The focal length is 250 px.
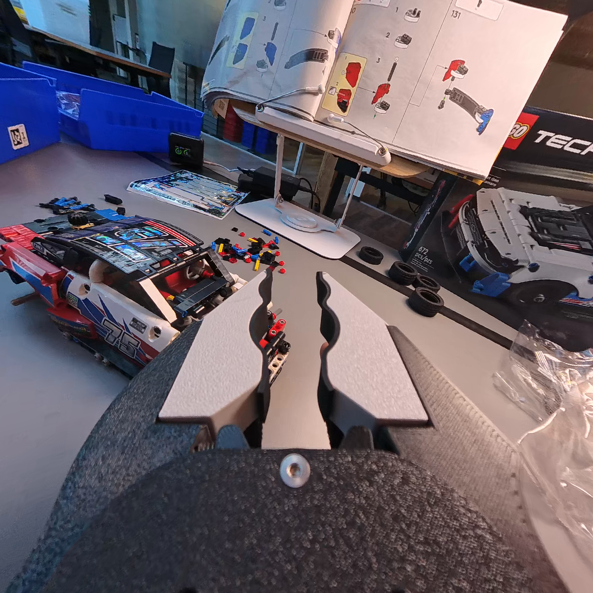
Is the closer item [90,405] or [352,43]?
[90,405]

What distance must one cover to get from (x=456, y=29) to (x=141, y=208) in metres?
0.49

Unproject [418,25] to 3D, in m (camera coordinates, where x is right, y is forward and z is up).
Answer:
(0.155, 0.317, 0.345)

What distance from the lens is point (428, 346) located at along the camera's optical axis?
300 millimetres

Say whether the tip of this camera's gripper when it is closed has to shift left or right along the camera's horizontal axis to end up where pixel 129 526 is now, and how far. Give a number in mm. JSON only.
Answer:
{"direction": "left", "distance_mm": 29}

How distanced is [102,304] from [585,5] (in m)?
0.63

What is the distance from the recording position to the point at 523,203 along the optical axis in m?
0.34

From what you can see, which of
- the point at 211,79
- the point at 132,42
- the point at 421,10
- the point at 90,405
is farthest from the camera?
the point at 132,42

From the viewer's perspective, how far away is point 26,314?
0.641 ft

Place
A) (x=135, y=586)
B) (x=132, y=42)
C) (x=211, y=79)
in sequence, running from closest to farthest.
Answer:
(x=135, y=586) → (x=211, y=79) → (x=132, y=42)

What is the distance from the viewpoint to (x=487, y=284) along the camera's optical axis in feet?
1.32

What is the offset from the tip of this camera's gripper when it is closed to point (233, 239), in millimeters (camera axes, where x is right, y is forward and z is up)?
(-96, 228, 73)

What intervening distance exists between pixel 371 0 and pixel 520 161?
28.8 cm

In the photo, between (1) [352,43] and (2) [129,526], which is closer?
(2) [129,526]

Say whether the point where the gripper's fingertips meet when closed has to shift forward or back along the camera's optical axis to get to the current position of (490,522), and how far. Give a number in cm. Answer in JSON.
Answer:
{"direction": "back", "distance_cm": 10.7}

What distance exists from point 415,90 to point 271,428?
0.44m

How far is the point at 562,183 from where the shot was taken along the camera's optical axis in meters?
0.32

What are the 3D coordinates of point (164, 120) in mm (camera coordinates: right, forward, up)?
(-310, 586, 415)

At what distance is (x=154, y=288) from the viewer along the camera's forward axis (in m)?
0.17

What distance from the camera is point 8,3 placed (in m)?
2.01

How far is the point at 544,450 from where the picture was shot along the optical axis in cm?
19.4

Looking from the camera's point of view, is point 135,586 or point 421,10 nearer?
point 135,586

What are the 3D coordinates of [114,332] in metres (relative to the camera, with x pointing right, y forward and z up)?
(-0.126, 0.172, -0.025)

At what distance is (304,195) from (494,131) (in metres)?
3.00

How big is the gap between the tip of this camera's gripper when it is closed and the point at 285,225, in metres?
0.34

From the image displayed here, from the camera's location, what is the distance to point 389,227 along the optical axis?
313.2cm

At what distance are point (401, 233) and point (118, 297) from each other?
3.36 m
